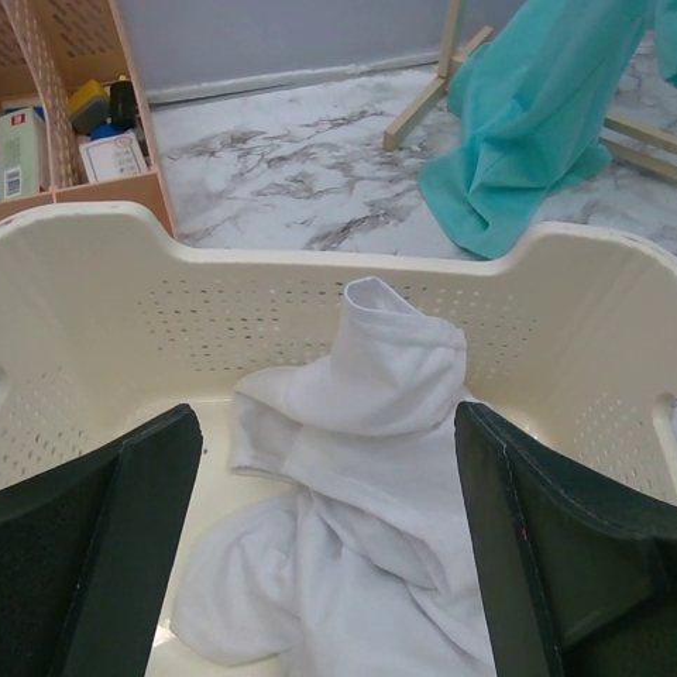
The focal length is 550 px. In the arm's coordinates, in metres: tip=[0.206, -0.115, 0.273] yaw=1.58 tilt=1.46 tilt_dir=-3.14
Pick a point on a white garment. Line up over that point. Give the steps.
White garment: pixel (346, 574)
Where the gripper would land: (328, 573)
Error right in the picture ≈ 0.010 m
Error up in the picture ≈ -0.001 m
Picture right, in the arm's axes = (cos(yaw), sin(yaw)) = (cos(1.58), sin(1.58)) = (-0.009, 1.000)
Picture up, in the arm's axes = (-sin(yaw), cos(yaw)) = (-1.000, -0.009)
Move = error right * picture right + error up * picture up = 0.010 * (-0.009, 1.000) + (-0.001) * (-1.000, -0.009) = (0.001, 0.010) m
New position = tip + move = (0.206, -0.115) + (0.001, 0.010) = (0.207, -0.105) m
Distance to move = sqrt(0.001^2 + 0.010^2) = 0.010 m
Lined up before moving (within 0.02 m)? 0.010 < 0.02, so yes
